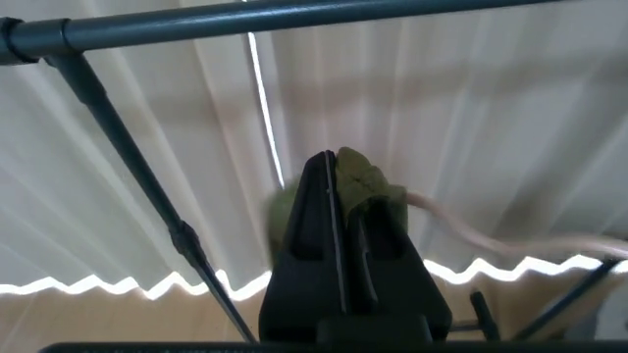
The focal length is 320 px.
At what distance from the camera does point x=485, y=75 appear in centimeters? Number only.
53
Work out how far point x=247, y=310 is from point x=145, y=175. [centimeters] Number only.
94
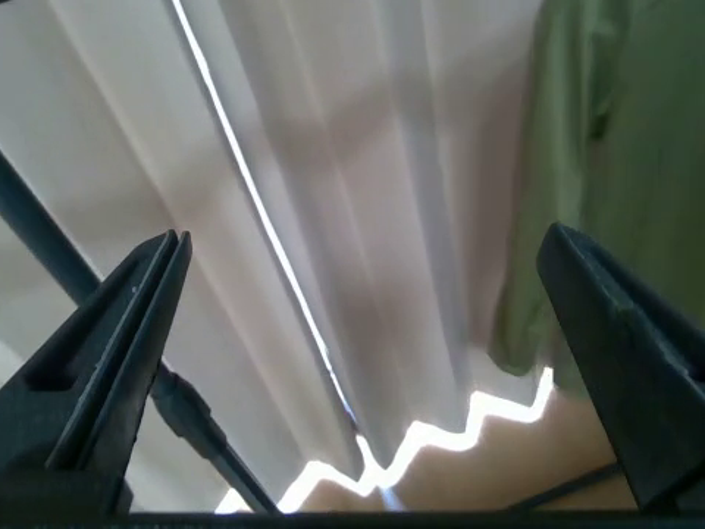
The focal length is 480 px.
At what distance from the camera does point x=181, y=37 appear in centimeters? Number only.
42
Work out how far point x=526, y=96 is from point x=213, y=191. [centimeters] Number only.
37
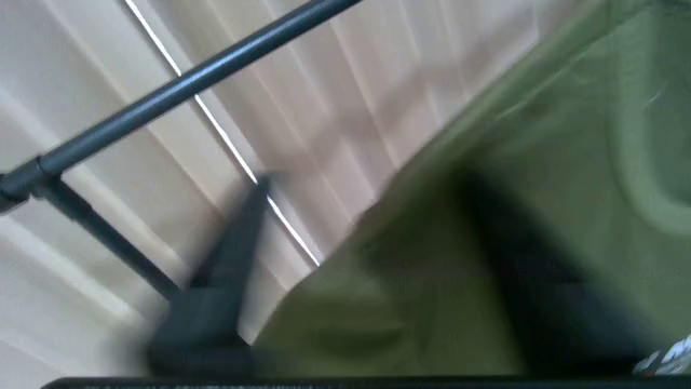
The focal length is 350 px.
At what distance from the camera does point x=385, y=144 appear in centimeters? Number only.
66
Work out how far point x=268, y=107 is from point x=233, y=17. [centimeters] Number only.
14
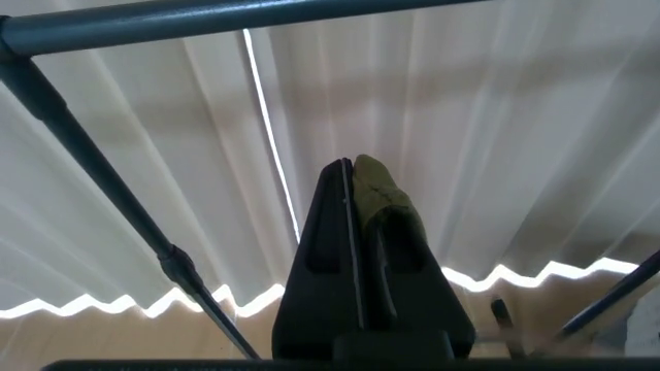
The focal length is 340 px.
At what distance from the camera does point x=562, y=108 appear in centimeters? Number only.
55
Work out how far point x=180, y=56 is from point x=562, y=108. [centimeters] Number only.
61
